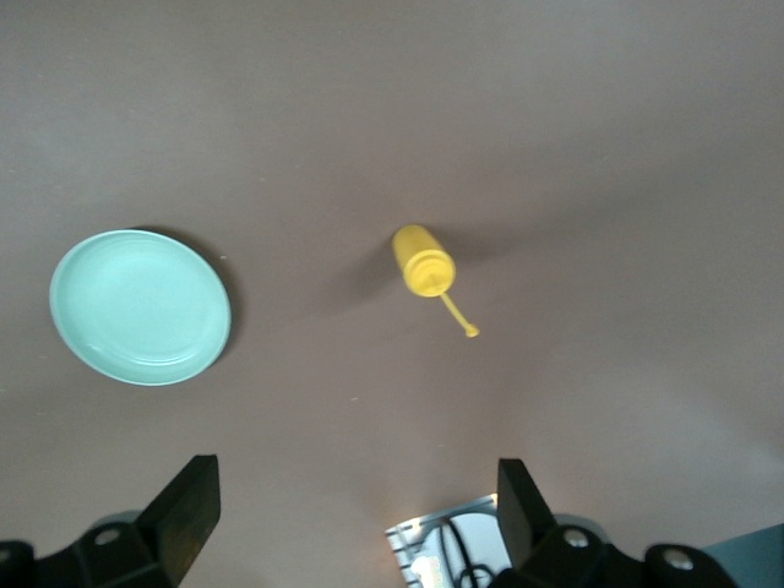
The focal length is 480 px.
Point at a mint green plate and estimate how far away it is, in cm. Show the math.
Position in the image: (140, 306)
Edge pixels: (50, 308), (229, 308)
Size in the image = 229 - 50 = 179 px
Real size ~ 20.4 cm
Distance from the camera = focal length * real size / size in the image = 480 * 20.4 / 179 = 54.7 cm
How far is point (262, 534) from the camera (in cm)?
72.3
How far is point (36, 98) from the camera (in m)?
0.496
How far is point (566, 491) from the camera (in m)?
0.752
